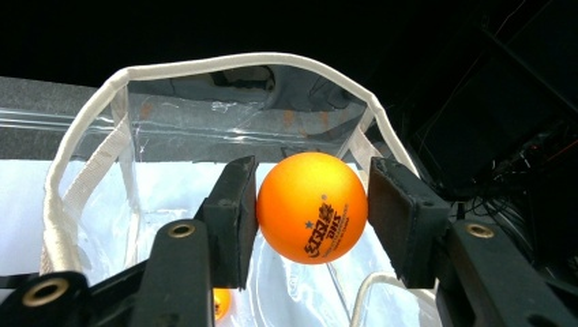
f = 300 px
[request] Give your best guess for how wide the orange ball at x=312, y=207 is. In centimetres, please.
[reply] It's about 3.2 centimetres across.
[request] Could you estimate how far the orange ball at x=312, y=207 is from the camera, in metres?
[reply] I'd say 0.075 metres.
